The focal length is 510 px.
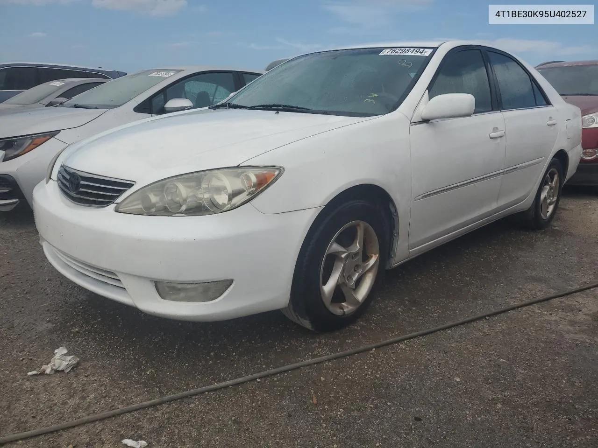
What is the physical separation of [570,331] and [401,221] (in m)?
1.03

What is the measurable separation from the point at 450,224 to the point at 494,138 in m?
0.68

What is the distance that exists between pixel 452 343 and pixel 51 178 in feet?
7.33

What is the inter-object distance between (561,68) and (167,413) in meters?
7.19

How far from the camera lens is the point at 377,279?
2662 millimetres

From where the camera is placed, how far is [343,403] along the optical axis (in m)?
1.99

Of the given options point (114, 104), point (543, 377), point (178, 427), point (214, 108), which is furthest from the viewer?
point (114, 104)

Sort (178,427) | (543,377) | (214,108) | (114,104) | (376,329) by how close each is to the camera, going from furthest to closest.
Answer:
1. (114,104)
2. (214,108)
3. (376,329)
4. (543,377)
5. (178,427)

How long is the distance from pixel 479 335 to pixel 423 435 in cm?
89

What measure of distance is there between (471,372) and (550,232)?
2636 mm

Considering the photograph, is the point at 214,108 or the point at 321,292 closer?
the point at 321,292

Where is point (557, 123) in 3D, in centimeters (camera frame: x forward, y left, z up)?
(406, -207, 80)

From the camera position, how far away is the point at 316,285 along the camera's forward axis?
227cm

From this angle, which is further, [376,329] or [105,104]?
[105,104]

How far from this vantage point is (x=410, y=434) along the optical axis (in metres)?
1.83

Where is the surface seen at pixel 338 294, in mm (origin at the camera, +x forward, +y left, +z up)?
(2561, -197, -357)

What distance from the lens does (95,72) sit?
1006 cm

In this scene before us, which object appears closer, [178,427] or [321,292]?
[178,427]

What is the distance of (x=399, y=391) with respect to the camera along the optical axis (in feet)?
6.81

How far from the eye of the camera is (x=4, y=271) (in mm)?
3301

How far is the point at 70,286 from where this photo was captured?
303 cm

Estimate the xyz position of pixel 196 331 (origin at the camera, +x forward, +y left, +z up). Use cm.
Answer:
(251, 51, -53)

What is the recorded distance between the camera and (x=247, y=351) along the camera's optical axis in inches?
92.4
